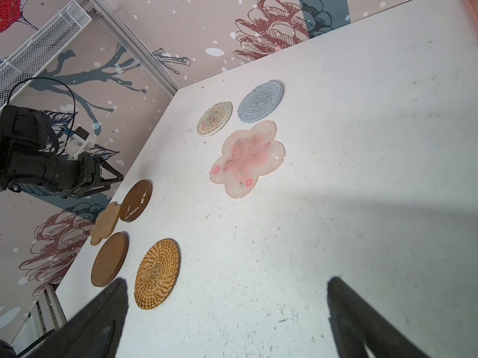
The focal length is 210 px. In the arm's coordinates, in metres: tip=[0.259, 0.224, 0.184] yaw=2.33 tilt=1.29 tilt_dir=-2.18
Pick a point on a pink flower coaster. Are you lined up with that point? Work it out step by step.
Pink flower coaster: at (252, 156)
Going straight down, the gripper lands at: (330, 333)
Gap right in the picture ≈ -0.051 m
Gap up in the picture ≈ 0.246 m
Picture right, in the arm's axes = (cos(yaw), sin(yaw)) = (cos(2.33), sin(2.33)) = (-0.688, 0.725)
Picture up, in the arm's axes = (-sin(yaw), cos(yaw)) = (-0.725, -0.688)
Move = gap right × picture right + gap up × picture up = -0.051 × (-0.688, 0.725) + 0.246 × (-0.725, -0.688) = (-0.143, -0.206) m
New position = tip + move = (0.259, 0.224) + (-0.143, -0.206) = (0.116, 0.018) m
Length of the move = √((-0.143)² + (-0.206)²) = 0.251 m
Lined up (within 0.02 m)? 0.251 ≥ 0.02, so no
